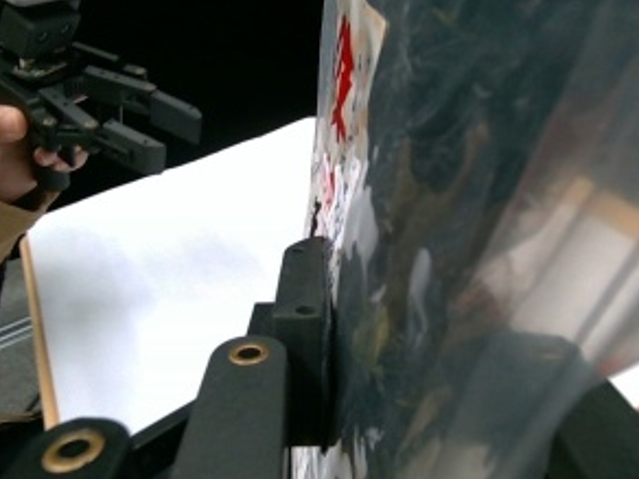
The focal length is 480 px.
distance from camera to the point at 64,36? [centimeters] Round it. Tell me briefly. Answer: The scene depth at the point at 64,36 is 33 cm.
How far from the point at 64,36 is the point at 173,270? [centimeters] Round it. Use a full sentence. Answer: The straight-line distance between the point at 173,270 and the point at 64,36 is 23 cm.
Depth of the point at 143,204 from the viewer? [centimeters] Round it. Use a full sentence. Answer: From the lens, the point at 143,204 is about 58 cm away.
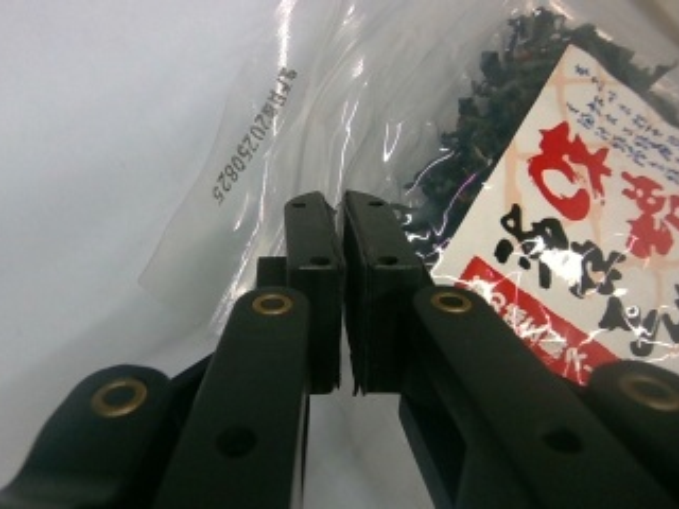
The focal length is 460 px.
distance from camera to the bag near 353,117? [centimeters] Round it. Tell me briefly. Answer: The scene depth at the bag near 353,117 is 13 cm.
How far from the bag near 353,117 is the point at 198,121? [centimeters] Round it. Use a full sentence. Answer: The straight-line distance between the point at 198,121 and the bag near 353,117 is 4 cm.
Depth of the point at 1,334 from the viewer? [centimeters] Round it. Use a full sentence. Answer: From the lens, the point at 1,334 is about 9 cm away.
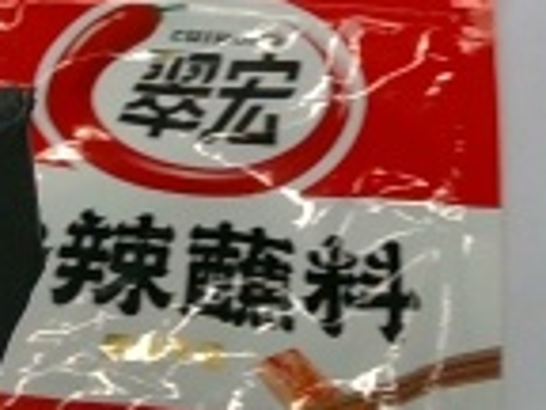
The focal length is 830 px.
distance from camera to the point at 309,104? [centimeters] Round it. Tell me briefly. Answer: The scene depth at the point at 309,104 is 21 cm.
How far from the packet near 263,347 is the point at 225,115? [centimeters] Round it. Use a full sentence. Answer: The straight-line distance between the point at 225,115 and the packet near 263,347 is 6 cm.
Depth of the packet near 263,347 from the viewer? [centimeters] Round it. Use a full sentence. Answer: From the lens, the packet near 263,347 is about 18 cm away.
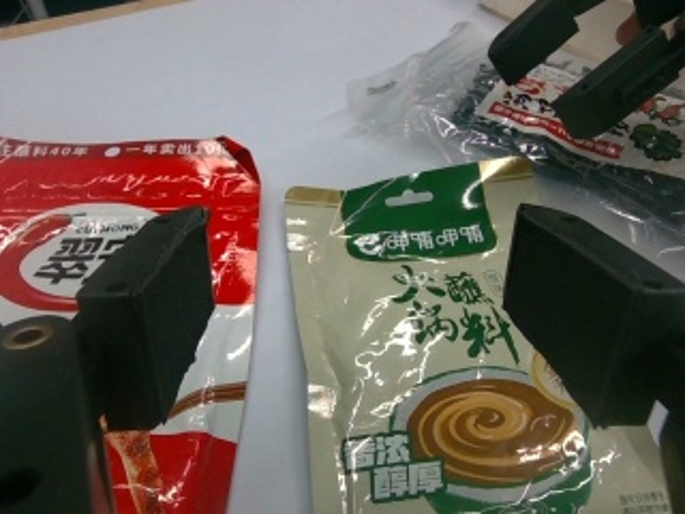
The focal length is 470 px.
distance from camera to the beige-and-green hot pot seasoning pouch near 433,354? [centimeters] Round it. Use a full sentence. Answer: The scene depth at the beige-and-green hot pot seasoning pouch near 433,354 is 18 cm.
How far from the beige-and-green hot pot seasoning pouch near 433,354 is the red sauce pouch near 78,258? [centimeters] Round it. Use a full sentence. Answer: The straight-line distance between the red sauce pouch near 78,258 and the beige-and-green hot pot seasoning pouch near 433,354 is 16 cm.
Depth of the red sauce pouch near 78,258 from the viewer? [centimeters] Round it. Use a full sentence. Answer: From the lens, the red sauce pouch near 78,258 is about 21 cm away.
